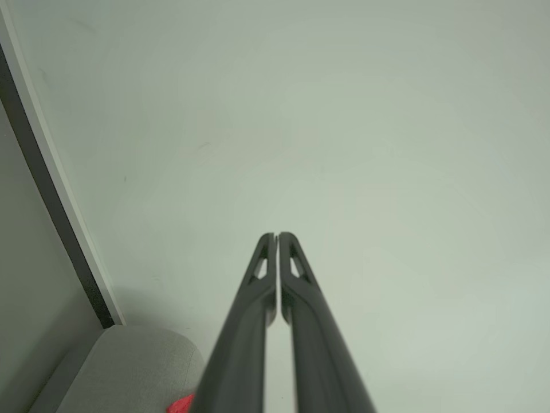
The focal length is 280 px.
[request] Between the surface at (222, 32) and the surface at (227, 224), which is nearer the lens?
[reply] The surface at (222, 32).
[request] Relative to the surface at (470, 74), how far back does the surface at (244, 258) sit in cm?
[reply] 19.4 centimeters.
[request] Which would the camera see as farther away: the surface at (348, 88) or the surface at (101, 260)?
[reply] The surface at (101, 260).
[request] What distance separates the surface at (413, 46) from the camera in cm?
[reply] 48.4 centimeters.
